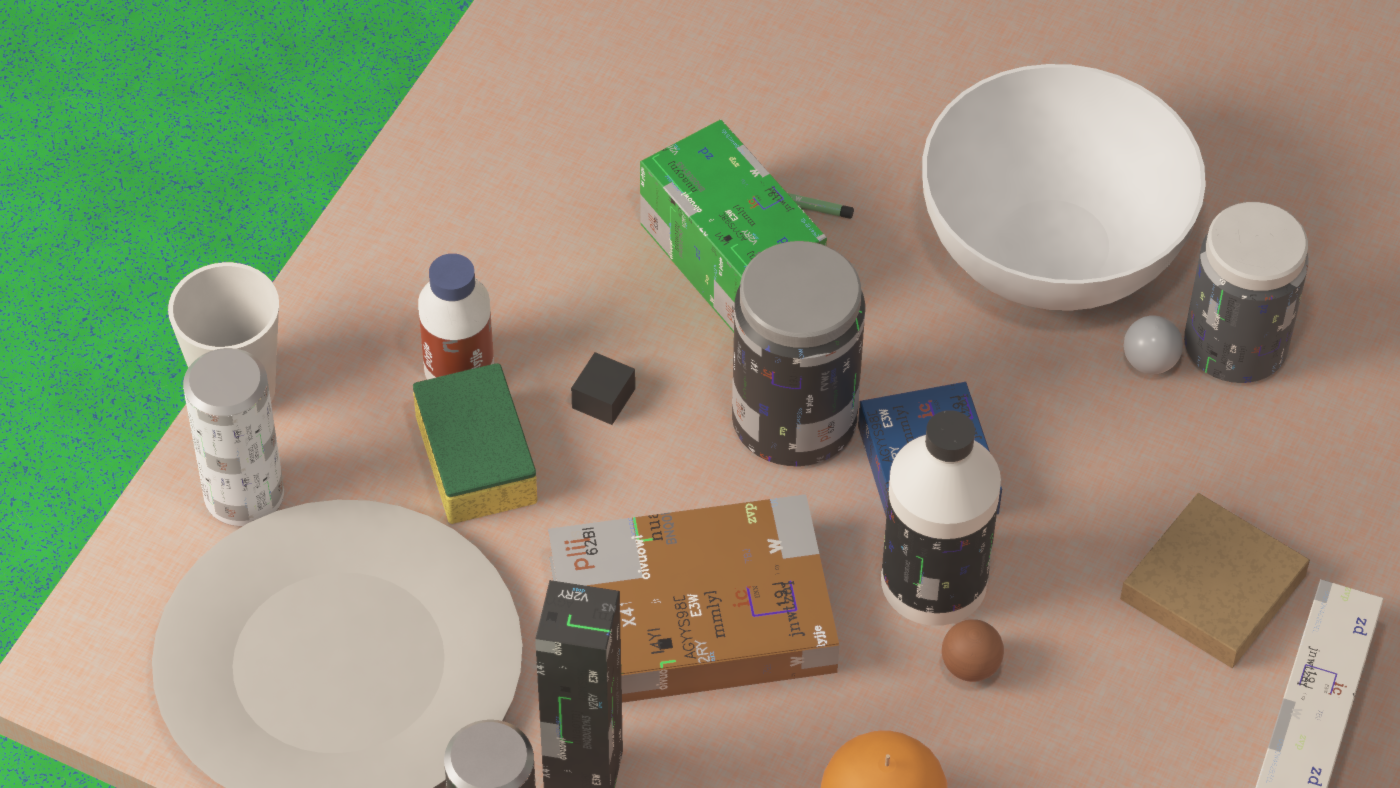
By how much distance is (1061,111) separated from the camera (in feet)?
8.336

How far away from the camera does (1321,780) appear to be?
2.235 meters

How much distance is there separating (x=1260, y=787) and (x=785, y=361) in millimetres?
402

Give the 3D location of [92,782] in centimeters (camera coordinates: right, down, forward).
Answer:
(-52.2, 33.4, 310.9)

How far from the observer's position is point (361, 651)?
2.327m

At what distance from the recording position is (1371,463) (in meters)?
2.424

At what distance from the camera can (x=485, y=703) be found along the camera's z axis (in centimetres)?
229.5

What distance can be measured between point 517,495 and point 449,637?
0.112 m

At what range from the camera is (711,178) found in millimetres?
2471

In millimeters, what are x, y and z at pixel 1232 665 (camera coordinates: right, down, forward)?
(342, 174, 2325)

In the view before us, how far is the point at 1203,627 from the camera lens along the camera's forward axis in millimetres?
2322

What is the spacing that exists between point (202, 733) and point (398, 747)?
0.124m

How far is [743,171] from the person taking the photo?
2475 mm

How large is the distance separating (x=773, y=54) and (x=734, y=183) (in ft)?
0.639

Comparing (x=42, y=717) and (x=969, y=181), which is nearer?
(x=42, y=717)

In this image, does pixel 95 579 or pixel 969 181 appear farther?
pixel 969 181

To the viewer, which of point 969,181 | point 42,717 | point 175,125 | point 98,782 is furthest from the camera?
point 175,125
